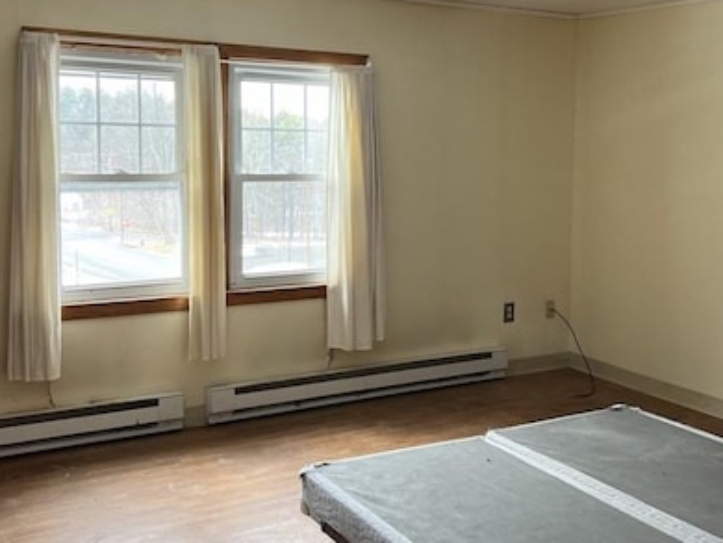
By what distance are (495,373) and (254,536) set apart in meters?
2.57

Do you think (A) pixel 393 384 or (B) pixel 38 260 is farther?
(A) pixel 393 384

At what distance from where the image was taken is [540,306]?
19.3 feet

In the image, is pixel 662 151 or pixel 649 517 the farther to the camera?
pixel 662 151

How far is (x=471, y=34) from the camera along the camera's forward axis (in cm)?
538

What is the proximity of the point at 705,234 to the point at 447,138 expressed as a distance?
164 cm

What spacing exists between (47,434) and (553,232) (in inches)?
132

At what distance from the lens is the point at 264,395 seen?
4831 millimetres

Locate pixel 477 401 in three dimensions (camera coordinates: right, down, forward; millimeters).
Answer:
(692, 768, 5216)

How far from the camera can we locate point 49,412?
14.3 feet

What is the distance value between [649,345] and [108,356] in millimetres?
3180

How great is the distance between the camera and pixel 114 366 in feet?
15.0

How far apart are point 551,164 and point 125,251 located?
283 centimetres

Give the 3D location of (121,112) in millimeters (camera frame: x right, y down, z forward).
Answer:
(-1211, -810, 4470)

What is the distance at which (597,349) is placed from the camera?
228 inches

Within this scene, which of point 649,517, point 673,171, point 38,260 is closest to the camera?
point 649,517

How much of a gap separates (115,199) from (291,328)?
47.5 inches

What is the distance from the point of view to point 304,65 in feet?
15.9

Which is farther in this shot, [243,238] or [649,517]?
[243,238]

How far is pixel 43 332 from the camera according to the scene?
424 centimetres

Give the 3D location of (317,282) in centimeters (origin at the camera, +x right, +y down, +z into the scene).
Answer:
(-25, 6, 508)

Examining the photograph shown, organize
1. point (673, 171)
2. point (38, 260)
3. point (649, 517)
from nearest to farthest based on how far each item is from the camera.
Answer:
point (649, 517)
point (38, 260)
point (673, 171)

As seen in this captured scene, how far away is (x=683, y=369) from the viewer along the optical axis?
516cm
